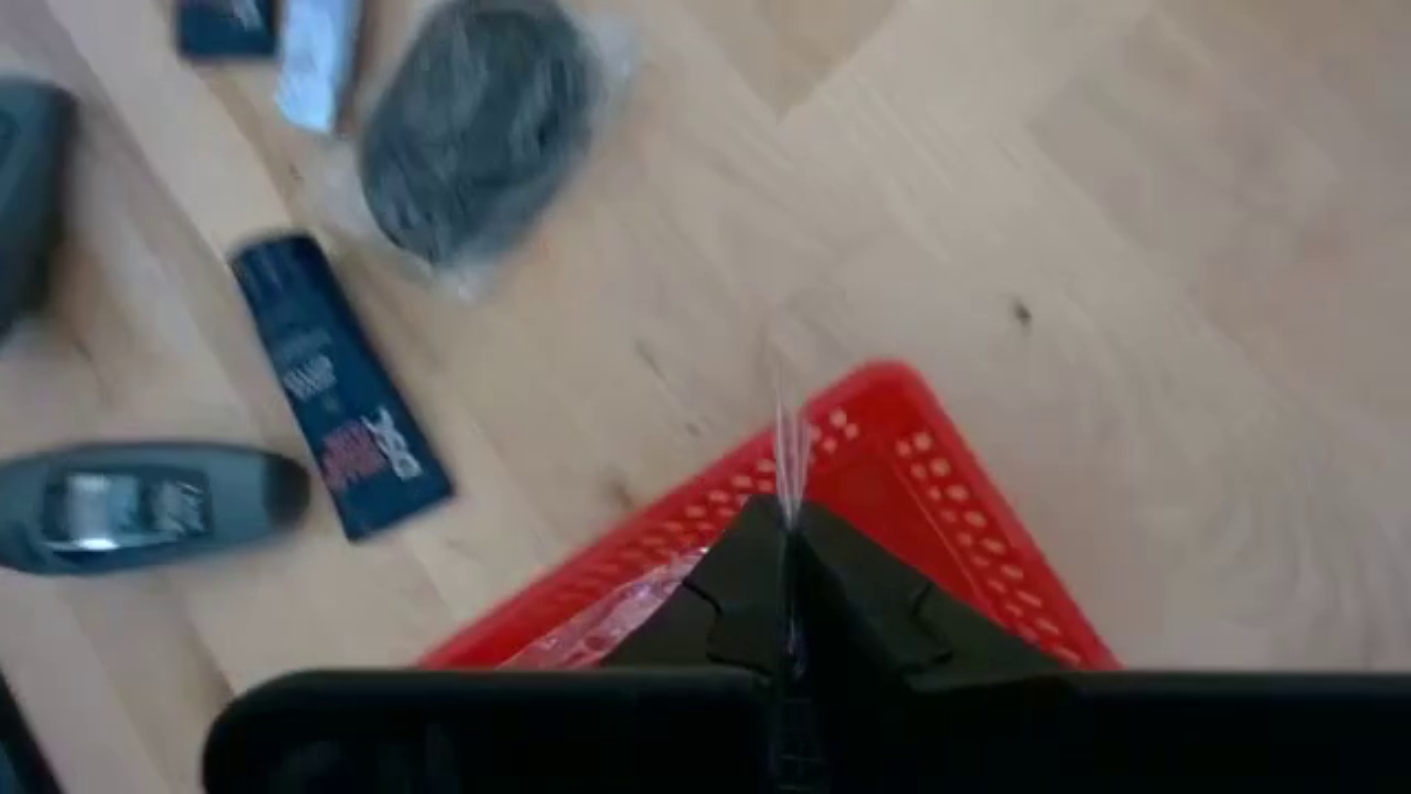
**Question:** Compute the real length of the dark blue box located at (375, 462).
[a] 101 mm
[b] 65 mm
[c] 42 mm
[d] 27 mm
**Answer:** a

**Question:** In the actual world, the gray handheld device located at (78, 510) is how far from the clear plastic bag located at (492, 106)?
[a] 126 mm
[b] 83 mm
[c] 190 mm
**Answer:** c

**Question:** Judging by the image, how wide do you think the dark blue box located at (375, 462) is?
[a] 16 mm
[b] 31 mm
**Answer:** b

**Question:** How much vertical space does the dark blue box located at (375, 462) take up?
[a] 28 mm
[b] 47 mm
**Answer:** a

